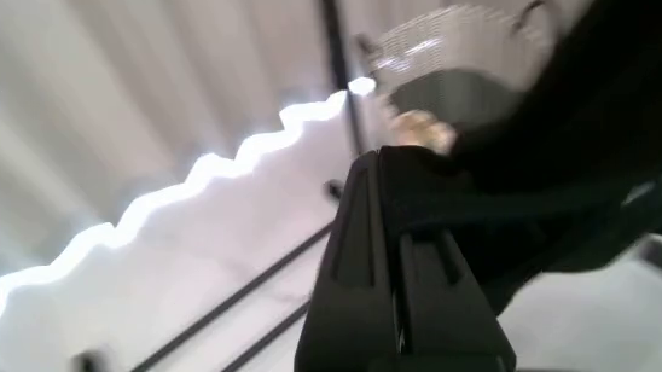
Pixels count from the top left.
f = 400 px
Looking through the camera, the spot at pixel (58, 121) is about 37.0 in away.
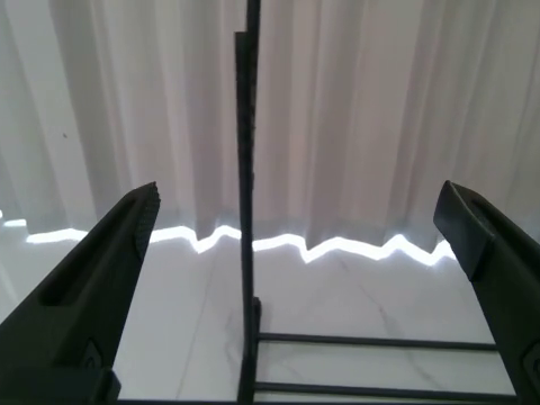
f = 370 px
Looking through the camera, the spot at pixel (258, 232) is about 50.4 in away.
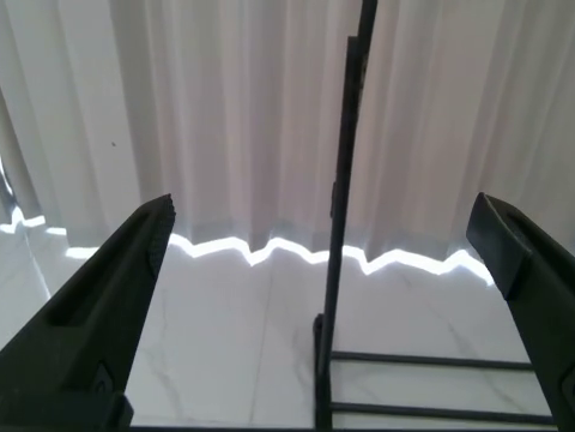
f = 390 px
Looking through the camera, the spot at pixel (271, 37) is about 40.3 in away.
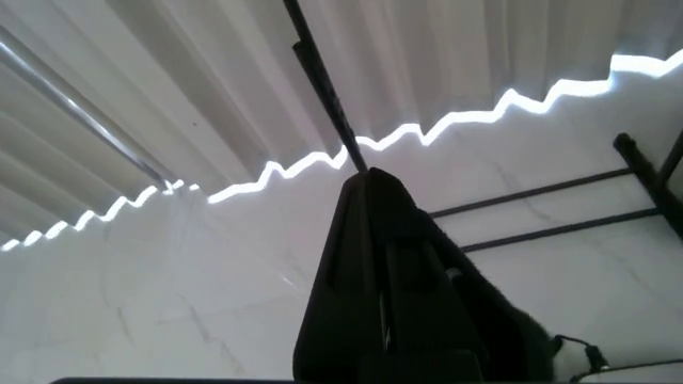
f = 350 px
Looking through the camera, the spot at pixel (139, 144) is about 57.6 in away.
